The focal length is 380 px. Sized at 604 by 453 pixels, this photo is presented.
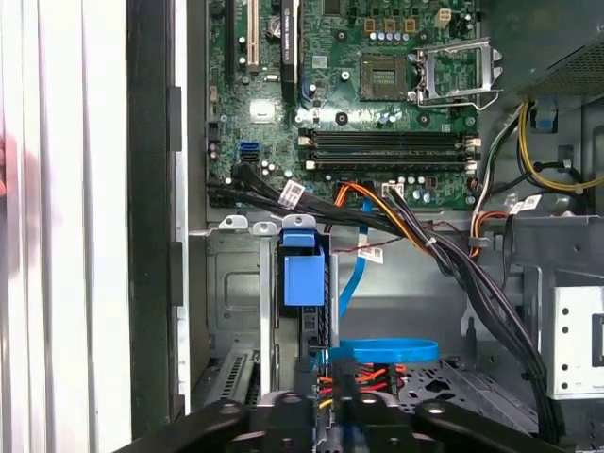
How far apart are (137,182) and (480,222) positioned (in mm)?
276

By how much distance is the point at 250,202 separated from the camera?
0.285 metres

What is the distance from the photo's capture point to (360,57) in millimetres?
336

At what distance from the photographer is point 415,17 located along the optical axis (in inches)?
13.27

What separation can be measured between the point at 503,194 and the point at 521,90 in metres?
0.094

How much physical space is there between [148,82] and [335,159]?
18.2 cm

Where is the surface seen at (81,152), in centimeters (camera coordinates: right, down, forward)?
(-20.4, -7.3, 34.8)

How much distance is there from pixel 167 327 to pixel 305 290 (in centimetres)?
7.0

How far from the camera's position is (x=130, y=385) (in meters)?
0.178

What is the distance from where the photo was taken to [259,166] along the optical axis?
1.087 ft

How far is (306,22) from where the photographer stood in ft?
1.102

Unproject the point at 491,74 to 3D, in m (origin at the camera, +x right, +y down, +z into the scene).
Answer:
(0.163, -0.133, 0.315)

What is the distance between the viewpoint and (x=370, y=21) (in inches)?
13.15

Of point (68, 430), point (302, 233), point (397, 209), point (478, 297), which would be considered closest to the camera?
point (302, 233)

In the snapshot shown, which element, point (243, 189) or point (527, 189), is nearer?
point (243, 189)

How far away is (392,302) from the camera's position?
35.6 cm

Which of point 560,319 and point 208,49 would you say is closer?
point 560,319

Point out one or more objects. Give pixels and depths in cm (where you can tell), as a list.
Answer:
- blue cable [383,351]
- drive cage [304,280]: 19.6 cm
- motherboard [377,85]: 33.7 cm
